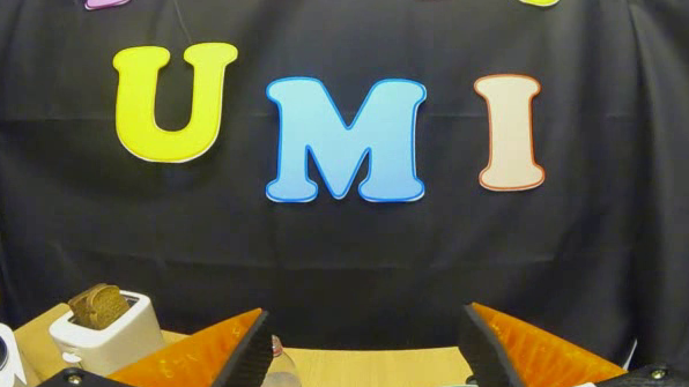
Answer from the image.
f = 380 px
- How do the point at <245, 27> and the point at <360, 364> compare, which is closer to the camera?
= point at <360, 364>
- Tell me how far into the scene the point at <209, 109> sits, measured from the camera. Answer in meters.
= 0.766
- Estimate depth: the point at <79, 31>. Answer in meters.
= 0.716
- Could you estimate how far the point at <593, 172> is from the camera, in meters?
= 0.737
